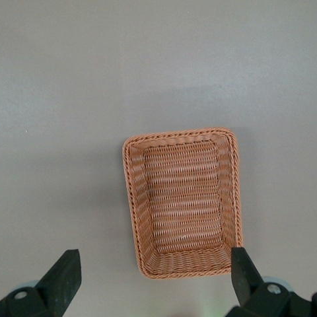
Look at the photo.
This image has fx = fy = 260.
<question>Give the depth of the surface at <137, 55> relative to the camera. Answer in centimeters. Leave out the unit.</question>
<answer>56.9</answer>
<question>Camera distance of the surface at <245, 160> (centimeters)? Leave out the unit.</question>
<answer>58.6</answer>
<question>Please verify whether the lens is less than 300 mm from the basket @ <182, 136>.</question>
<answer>nope</answer>
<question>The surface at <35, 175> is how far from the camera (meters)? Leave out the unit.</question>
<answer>0.646</answer>
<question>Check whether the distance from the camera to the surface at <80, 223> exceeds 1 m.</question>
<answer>nope</answer>
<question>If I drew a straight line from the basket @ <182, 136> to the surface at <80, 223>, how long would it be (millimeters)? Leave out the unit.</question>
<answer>346</answer>
